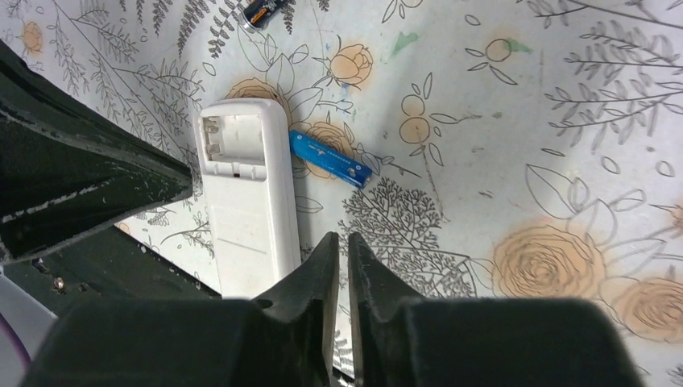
fingers to the blue battery forward along the gripper's axis (millimetres)	31
the blue battery lateral offset relative to the gripper (millimetres)	left 6
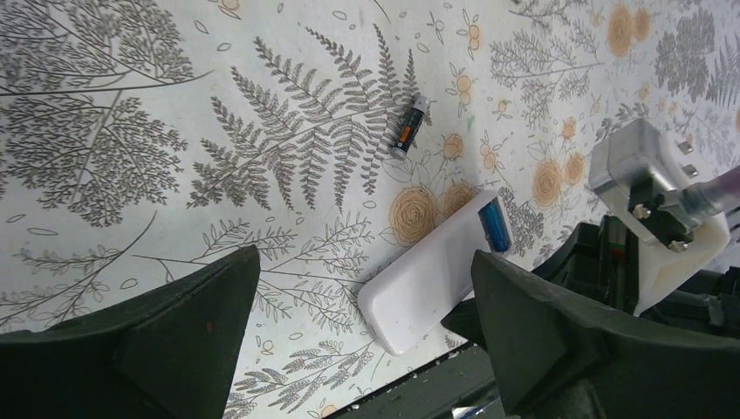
fingers to the remote forward along the gripper's axis (millimetres)	48
the loose dark battery lateral offset relative to the gripper (millimetres)	right 25
